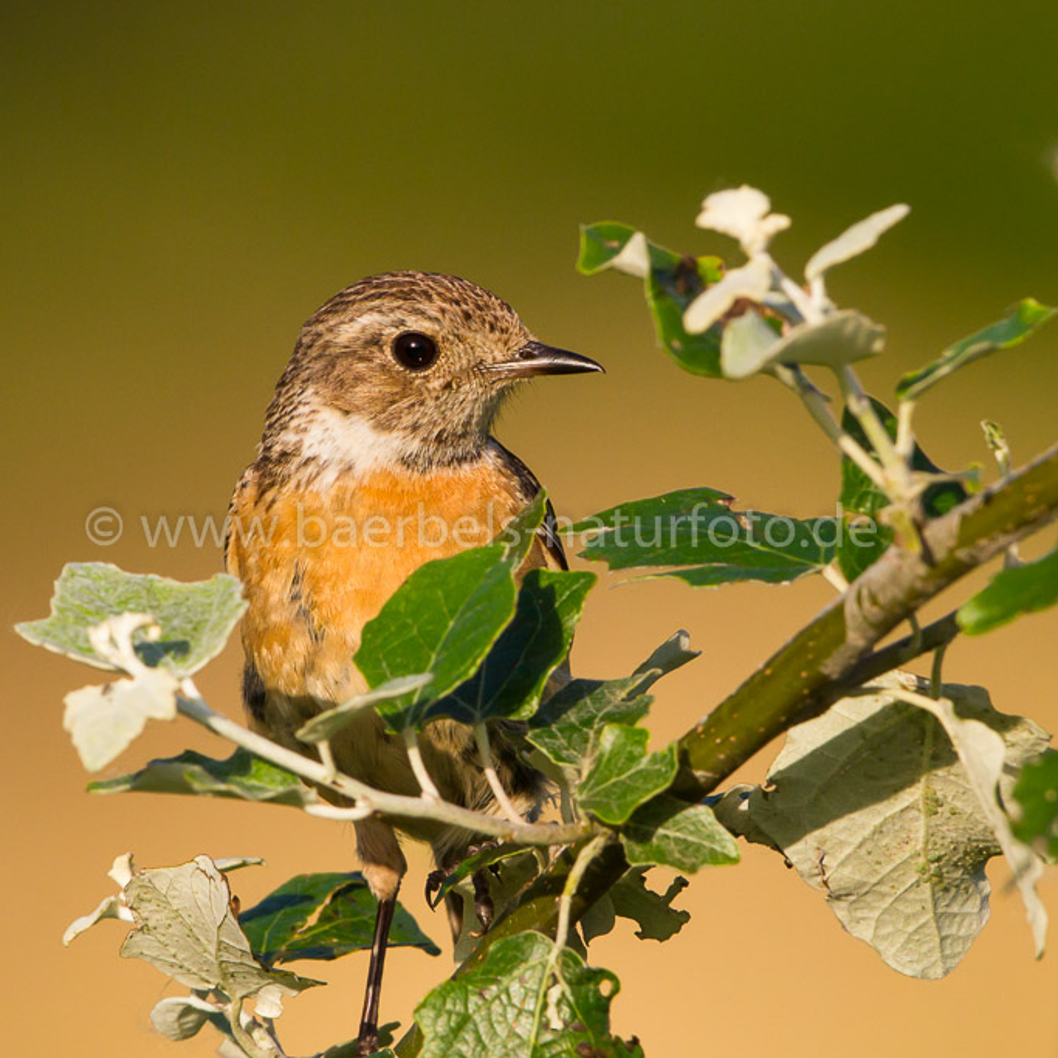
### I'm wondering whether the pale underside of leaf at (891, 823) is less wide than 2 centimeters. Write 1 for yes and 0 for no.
0

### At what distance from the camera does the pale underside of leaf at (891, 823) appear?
Its depth is about 10.6 inches.

